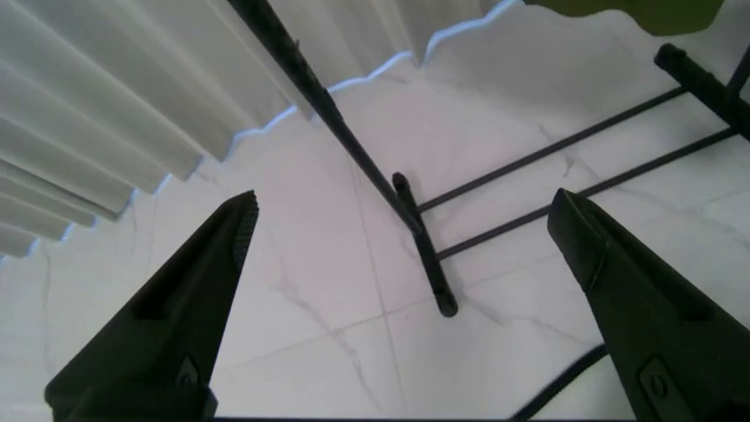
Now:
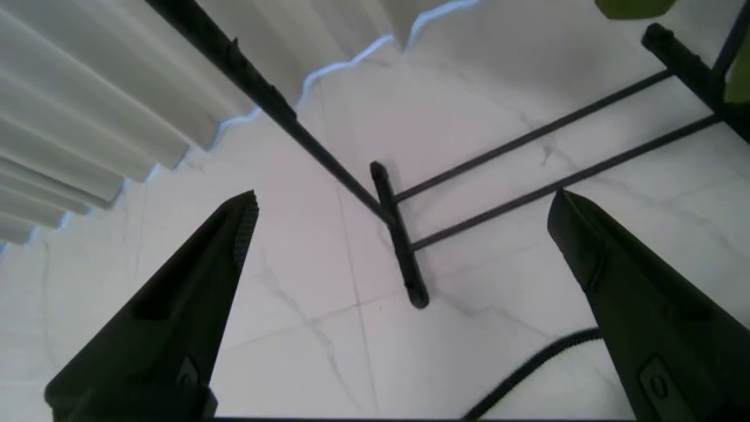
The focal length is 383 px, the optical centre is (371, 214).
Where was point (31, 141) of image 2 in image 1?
[43, 150]
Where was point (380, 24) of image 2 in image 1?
[398, 40]
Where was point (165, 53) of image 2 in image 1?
[187, 64]
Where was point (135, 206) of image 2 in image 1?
[144, 218]
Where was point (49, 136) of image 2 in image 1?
[63, 145]
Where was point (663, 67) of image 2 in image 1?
[677, 84]
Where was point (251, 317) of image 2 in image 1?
[270, 328]
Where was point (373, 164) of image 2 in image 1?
[395, 175]
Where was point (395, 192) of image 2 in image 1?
[418, 203]
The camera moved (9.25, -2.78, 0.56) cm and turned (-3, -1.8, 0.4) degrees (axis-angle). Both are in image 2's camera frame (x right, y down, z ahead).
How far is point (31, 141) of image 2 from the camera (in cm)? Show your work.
In image 1: (43, 150)
Lens distortion: small
With the camera's turn undone = (43, 150) rotated by (3, 1.8, -0.4) degrees = (60, 133)
Shift in x = 60 - 31 = 29 px
Pixels from centre = 60 - 371 = -311 px
Depth = (focal length * move right - pixels from centre * move ahead) / shift = (383 * 9.25 - (-311) * 0.56) / 29 = (3542.75 - (-174.16)) / 29 = 3716.91 / 29 = 128.2 cm
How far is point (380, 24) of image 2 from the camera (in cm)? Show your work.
In image 1: (398, 40)
Lens distortion: small
With the camera's turn undone = (398, 40) rotated by (3, 1.8, -0.4) degrees = (410, 14)
Shift in x = 410 - 380 = 30 px
Pixels from centre = 410 - 371 = 39 px
Depth = (focal length * move right - pixels from centre * move ahead) / shift = (383 * 9.25 - 39 * 0.56) / 30 = (3542.75 - 21.84) / 30 = 3520.91 / 30 = 117.4 cm
